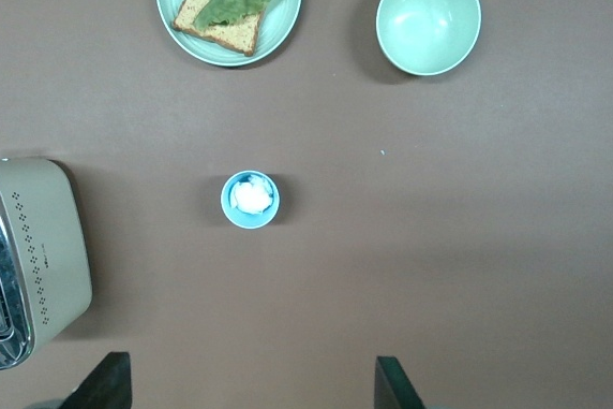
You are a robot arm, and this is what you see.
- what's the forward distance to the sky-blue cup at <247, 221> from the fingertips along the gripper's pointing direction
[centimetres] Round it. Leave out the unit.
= 42
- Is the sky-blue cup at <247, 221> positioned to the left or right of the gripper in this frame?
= left
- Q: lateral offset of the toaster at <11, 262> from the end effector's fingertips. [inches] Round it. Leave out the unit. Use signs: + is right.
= -12
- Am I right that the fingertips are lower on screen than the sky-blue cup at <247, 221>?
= Yep.
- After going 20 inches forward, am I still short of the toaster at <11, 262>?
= Nope.
